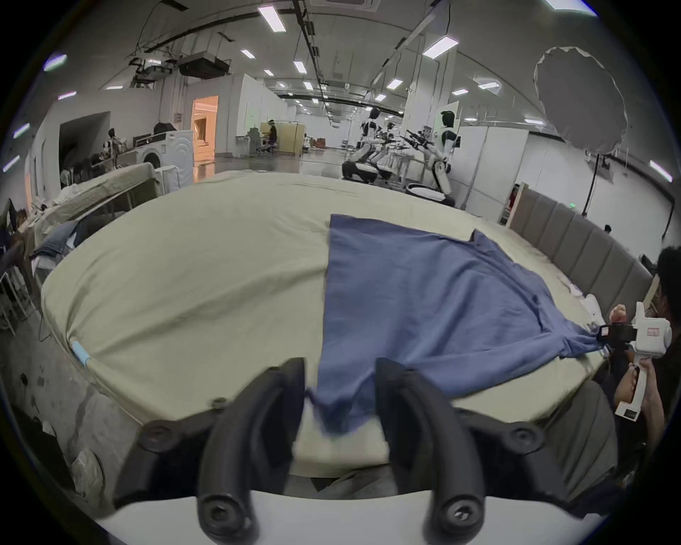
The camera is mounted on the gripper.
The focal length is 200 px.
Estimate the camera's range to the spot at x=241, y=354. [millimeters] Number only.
171
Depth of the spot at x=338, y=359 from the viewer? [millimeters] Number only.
184
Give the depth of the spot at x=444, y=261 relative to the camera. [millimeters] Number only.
394
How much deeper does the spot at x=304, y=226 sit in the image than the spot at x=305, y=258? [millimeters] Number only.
108
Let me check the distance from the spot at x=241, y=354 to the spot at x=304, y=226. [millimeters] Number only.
320
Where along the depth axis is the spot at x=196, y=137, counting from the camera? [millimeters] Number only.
4860
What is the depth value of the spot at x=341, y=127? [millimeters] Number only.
6453
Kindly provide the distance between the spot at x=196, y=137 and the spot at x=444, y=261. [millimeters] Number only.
8494
